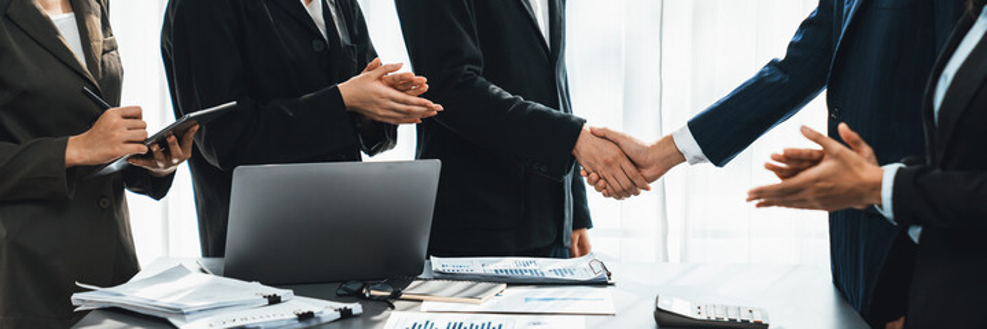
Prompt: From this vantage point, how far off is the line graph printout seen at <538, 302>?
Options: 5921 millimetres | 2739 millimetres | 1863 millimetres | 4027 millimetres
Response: 1863 millimetres

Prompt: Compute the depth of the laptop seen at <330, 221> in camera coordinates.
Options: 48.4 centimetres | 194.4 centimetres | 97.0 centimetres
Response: 194.4 centimetres

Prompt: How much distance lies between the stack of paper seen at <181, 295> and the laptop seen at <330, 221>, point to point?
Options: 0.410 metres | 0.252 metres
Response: 0.252 metres

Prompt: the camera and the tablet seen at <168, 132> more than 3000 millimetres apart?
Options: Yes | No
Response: No

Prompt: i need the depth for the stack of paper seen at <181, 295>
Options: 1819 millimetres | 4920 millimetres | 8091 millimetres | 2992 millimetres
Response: 1819 millimetres

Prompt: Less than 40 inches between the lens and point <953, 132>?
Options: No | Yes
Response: No

